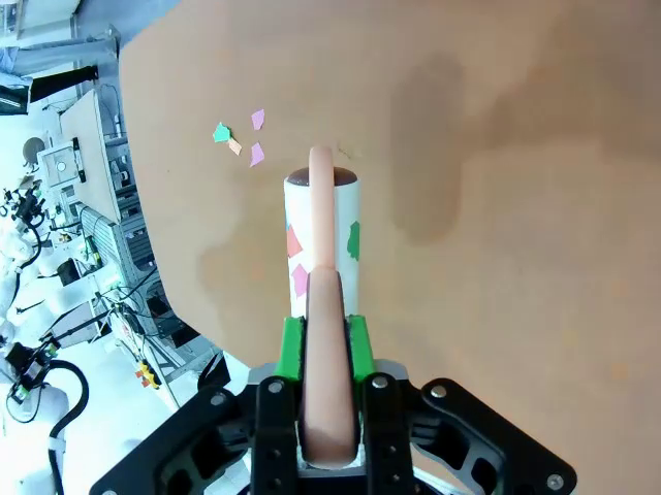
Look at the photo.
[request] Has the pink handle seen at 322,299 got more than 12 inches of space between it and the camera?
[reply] Nope
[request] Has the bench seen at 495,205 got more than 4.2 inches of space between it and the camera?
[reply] Yep
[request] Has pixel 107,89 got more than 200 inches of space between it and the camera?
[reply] Nope
